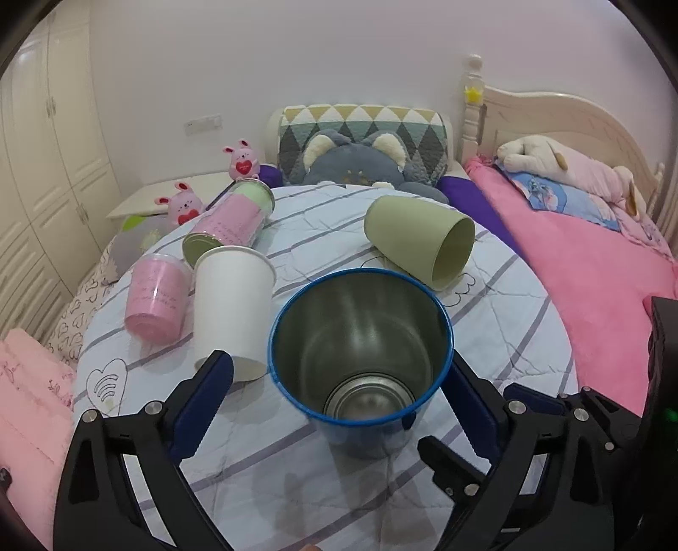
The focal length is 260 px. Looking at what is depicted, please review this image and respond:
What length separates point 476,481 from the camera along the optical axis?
72mm

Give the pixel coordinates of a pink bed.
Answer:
(593, 254)

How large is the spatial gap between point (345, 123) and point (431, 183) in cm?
40.2

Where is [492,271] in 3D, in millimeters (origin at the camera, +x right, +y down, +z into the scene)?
(185, -8, 263)

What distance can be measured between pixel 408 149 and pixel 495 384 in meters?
0.921

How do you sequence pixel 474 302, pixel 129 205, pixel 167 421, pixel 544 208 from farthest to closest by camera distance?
pixel 129 205
pixel 544 208
pixel 474 302
pixel 167 421

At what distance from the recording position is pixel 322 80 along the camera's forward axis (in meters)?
0.900

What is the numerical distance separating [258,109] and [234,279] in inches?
47.48

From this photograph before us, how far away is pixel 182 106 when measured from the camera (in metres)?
1.011

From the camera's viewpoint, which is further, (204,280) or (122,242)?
(122,242)

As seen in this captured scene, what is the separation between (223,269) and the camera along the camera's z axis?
0.606ft

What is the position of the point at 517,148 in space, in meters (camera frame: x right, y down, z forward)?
(0.786, -0.557, 0.806)

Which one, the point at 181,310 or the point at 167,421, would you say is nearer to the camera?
the point at 167,421

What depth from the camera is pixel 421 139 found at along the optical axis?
857 mm

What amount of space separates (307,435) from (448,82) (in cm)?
125.5

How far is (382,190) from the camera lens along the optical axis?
42.1cm

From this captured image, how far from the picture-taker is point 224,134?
1133mm

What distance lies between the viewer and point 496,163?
0.910m
